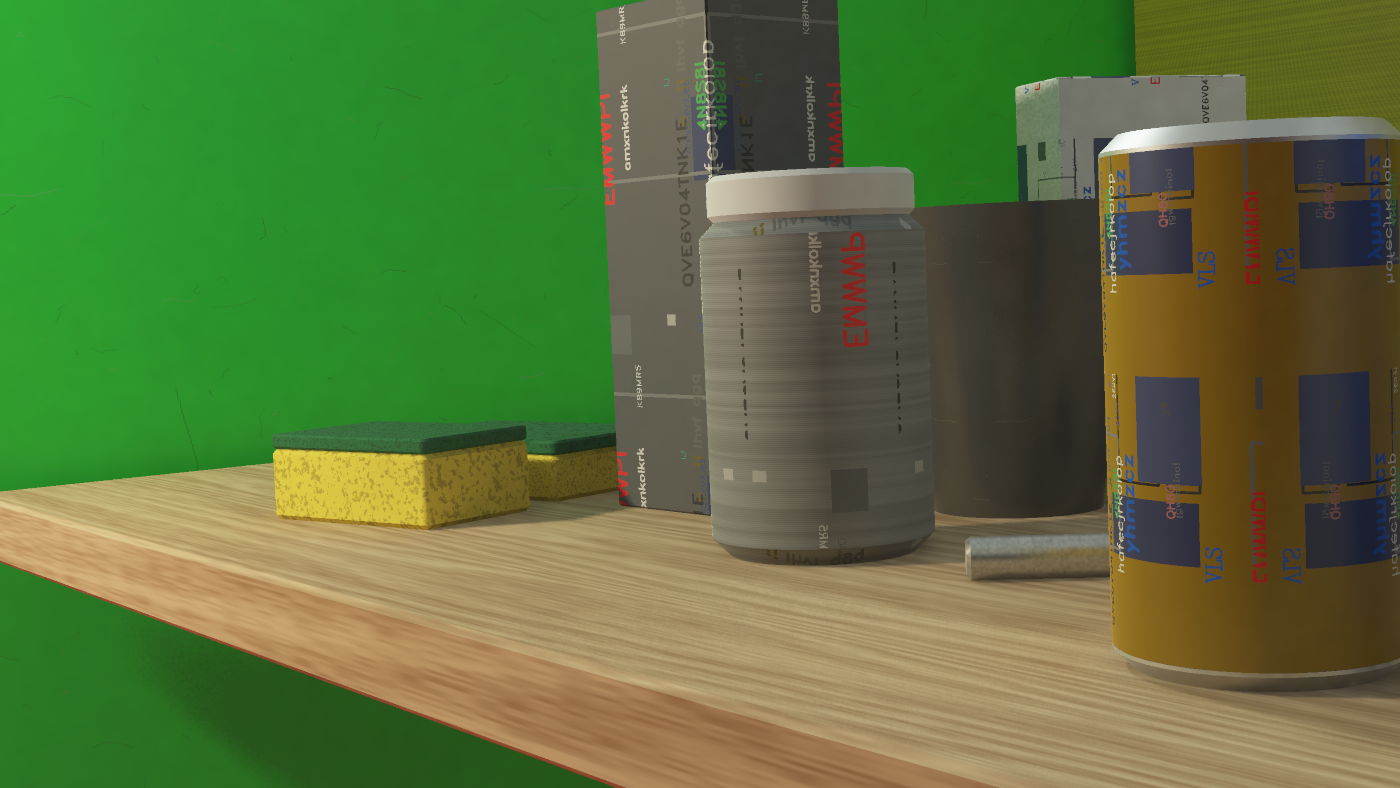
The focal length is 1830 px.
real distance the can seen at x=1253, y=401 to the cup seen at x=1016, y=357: 26.9 cm
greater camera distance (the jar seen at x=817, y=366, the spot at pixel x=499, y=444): the spot at pixel x=499, y=444
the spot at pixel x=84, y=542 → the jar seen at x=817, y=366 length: 35.7 cm
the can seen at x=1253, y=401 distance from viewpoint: 38.5 cm
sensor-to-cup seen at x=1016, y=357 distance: 65.4 cm
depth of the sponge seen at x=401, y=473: 70.6 cm
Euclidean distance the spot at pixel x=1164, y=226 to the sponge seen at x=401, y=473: 38.6 cm
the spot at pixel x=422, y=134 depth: 106.6 cm
